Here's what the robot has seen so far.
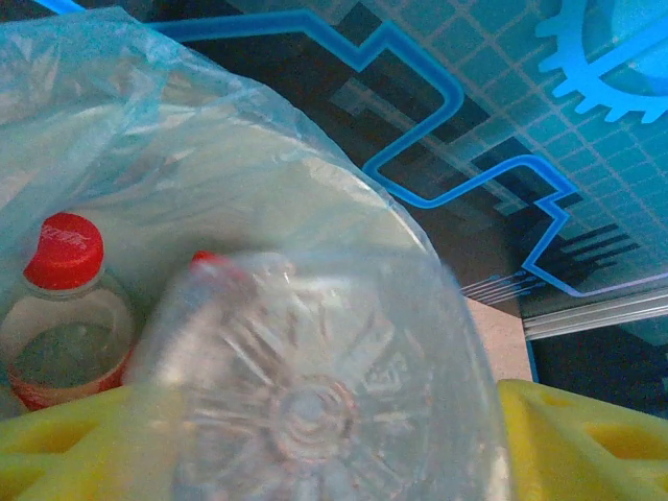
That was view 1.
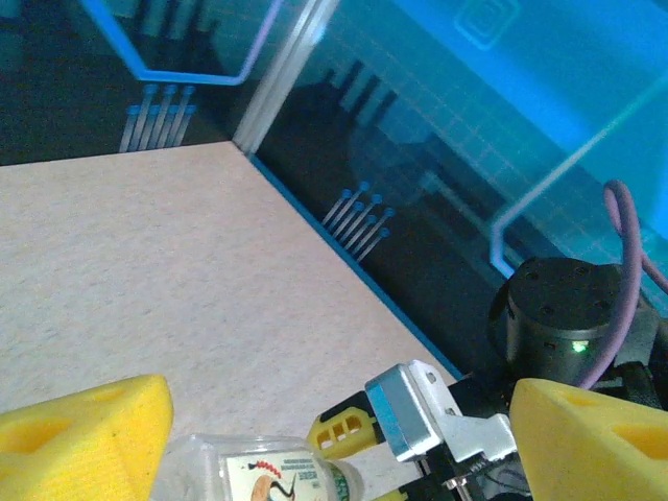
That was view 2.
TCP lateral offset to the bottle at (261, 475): 38 mm to the left
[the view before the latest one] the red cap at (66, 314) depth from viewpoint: 212 mm
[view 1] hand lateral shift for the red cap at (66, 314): 144 mm to the left
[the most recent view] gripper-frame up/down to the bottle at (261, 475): 115 mm down
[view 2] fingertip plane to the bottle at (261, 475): 57 mm
